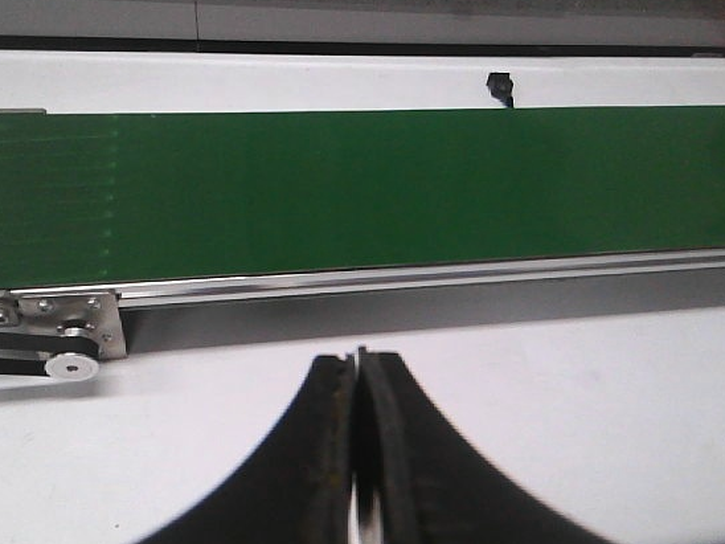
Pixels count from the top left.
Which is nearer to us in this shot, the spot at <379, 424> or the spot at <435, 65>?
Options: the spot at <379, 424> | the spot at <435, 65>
the spot at <379, 424>
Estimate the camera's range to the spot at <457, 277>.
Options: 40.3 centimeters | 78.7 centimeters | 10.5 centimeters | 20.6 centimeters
40.3 centimeters
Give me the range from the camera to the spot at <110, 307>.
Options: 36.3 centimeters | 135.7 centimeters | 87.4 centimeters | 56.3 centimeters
36.3 centimeters
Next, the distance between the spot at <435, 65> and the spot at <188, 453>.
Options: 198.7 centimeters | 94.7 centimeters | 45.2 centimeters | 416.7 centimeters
45.2 centimeters
